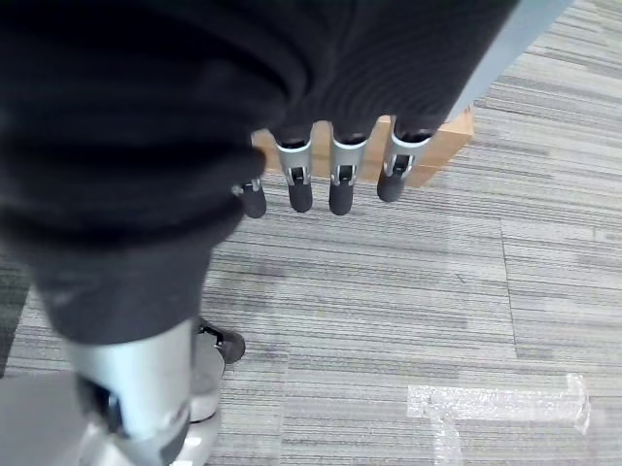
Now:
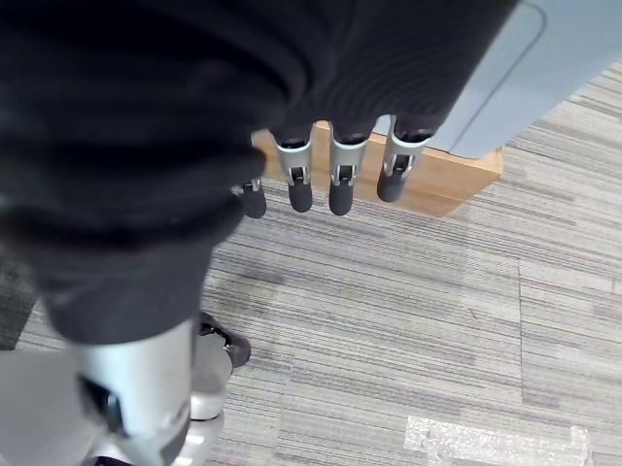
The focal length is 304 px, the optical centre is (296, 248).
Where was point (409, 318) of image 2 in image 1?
[399, 292]
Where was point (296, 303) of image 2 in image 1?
[285, 291]
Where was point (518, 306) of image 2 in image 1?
[503, 265]
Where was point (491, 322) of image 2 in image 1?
[479, 285]
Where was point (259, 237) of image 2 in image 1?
[239, 230]
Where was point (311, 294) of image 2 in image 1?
[298, 281]
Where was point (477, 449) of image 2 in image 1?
[478, 407]
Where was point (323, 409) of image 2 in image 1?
[324, 391]
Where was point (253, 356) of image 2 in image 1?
[248, 350]
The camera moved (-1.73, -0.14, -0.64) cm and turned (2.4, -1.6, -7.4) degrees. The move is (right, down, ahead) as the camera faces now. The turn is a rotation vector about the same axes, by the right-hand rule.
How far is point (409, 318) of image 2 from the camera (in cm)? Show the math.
Match in image 1: (399, 292)
Lens distortion: small
Corrected for the turn = (399, 292) rotated by (-2.4, 1.6, 7.4) degrees = (402, 319)
Shift in x = 402 - 409 = -7 px, too small to triangulate
Estimated depth ≈ 60.6 cm
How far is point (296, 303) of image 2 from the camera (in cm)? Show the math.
Match in image 1: (285, 291)
Lens distortion: small
Corrected for the turn = (285, 291) rotated by (-2.4, 1.6, 7.4) degrees = (287, 303)
Shift in x = 287 - 296 = -9 px, too small to triangulate
Estimated depth ≈ 58.8 cm
